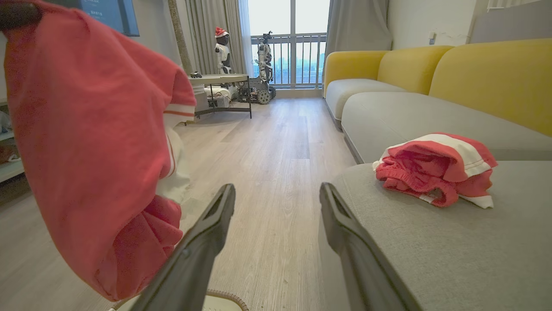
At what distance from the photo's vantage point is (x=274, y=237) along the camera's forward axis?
810 millimetres

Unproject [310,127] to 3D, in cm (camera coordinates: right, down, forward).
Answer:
(34.2, -28.1, 211.3)

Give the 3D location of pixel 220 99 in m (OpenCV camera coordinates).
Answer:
(-0.769, -0.776, 2.985)

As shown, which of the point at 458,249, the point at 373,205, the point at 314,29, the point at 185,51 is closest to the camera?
the point at 458,249

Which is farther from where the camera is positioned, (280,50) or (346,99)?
(280,50)

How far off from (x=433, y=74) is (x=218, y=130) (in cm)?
184.7

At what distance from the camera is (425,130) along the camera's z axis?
758 millimetres

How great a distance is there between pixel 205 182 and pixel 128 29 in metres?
2.016

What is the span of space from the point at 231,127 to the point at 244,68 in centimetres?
188.8

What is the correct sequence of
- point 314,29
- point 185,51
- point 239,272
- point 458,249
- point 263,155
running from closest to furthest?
point 458,249, point 239,272, point 263,155, point 185,51, point 314,29

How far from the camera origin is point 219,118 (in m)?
2.607

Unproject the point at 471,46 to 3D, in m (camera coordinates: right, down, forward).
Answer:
(1.170, -0.655, 1.239)

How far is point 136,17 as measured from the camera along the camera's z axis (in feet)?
7.591

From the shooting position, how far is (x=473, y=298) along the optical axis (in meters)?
0.220

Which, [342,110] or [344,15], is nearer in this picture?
[342,110]

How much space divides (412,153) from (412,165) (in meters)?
0.021

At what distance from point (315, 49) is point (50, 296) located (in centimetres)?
407.7

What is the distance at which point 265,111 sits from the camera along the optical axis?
284.8 centimetres

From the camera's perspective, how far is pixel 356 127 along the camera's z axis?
4.248 ft

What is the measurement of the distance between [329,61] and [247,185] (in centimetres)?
235.5

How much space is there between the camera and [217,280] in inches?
25.72

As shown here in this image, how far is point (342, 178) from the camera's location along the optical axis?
526 mm

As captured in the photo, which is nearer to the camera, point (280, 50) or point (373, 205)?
point (373, 205)
